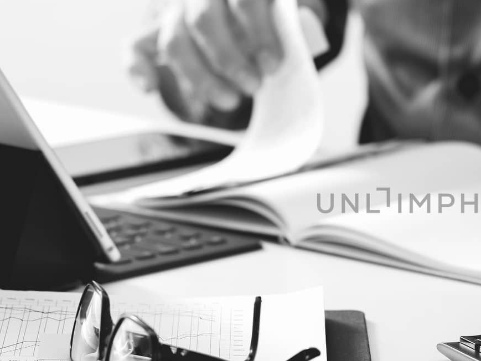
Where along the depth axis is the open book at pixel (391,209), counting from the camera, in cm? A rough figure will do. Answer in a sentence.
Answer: Measured from the camera, the open book at pixel (391,209) is 112 cm away.
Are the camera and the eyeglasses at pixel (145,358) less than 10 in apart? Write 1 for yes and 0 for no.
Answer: 0
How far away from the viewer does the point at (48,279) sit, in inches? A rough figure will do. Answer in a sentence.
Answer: Seen from the camera, the point at (48,279) lies at a depth of 38 in.
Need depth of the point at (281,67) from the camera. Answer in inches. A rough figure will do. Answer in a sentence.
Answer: In camera coordinates, the point at (281,67) has a depth of 51 in.
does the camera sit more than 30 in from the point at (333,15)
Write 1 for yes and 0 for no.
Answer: 1
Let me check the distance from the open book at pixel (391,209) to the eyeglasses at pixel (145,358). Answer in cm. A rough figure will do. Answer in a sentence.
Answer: The distance of the open book at pixel (391,209) from the eyeglasses at pixel (145,358) is about 35 cm.
